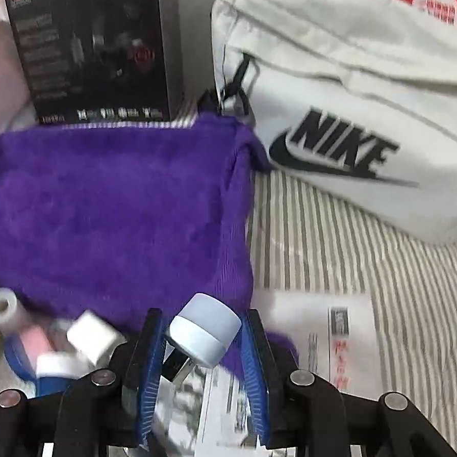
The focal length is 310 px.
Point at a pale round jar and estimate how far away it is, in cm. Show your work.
Position in the image: (205, 331)
Edges: (185, 353), (225, 305)
Size in the image = √((225 - 185)² + (353 - 305)²) = 62 px
Actual size ≈ 2.3 cm
Depth = focal length × actual size / size in the image = 310 × 2.3 / 62 = 11.5 cm
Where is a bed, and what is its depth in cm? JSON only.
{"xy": [426, 300], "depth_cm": 21.0}
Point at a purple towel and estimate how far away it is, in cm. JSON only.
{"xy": [105, 218], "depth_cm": 27.5}
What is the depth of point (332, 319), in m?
0.20
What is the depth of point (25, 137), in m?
0.34
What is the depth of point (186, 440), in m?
0.16
